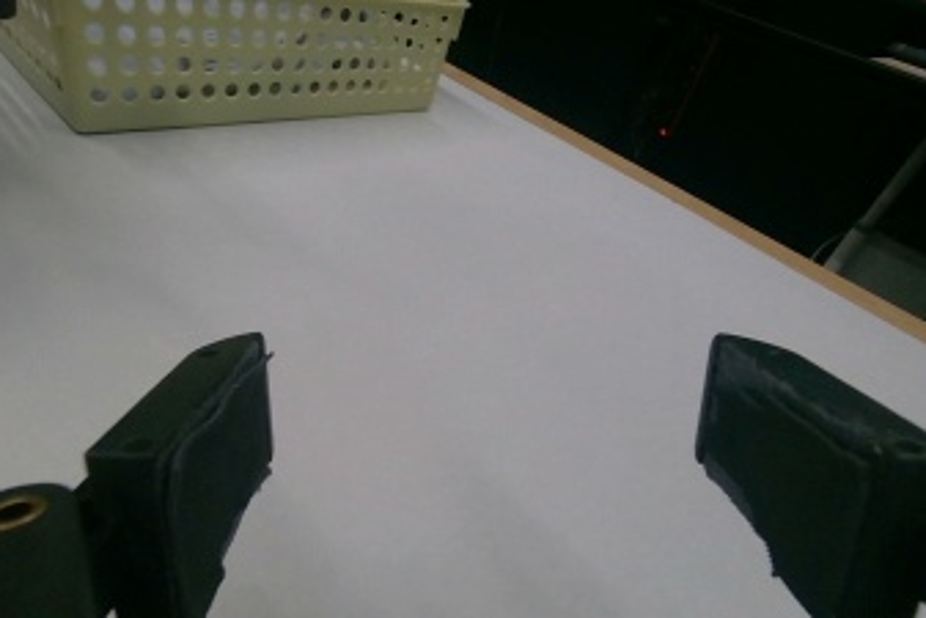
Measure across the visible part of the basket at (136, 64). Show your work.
Real size ≈ 27.5 cm
Edges: (17, 65), (441, 65)
Size in the image = 441 - 17 = 424 px
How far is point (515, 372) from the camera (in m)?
0.25
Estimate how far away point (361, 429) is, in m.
0.21
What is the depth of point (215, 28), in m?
0.33
